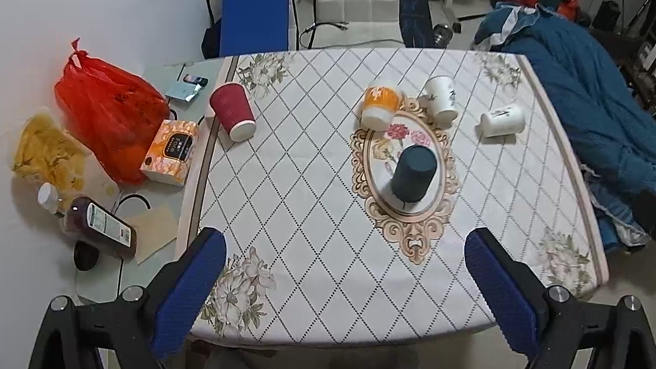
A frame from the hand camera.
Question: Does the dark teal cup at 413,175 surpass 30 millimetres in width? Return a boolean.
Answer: True

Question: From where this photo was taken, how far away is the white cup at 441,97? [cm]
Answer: 61.0

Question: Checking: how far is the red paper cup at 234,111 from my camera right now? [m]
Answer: 0.583

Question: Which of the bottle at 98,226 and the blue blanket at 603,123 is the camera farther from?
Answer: blue blanket

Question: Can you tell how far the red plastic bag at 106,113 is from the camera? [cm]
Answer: 47.5

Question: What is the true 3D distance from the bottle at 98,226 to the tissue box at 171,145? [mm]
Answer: 232

